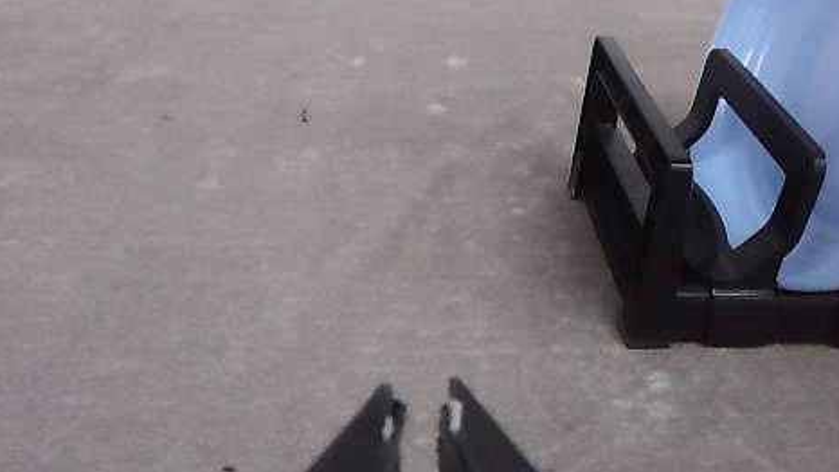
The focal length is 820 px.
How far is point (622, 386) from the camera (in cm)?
29.2
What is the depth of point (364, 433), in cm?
10.7
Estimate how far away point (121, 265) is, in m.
0.340
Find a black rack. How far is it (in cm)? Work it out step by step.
Location: (692, 287)
Endpoints: (771, 96), (771, 341)
Apparent size = 341 - 96 = 245 px
Physical size: about 9.4 cm
Distance = focal length * physical size / apparent size = 820 * 9.4 / 245 = 31.5 cm
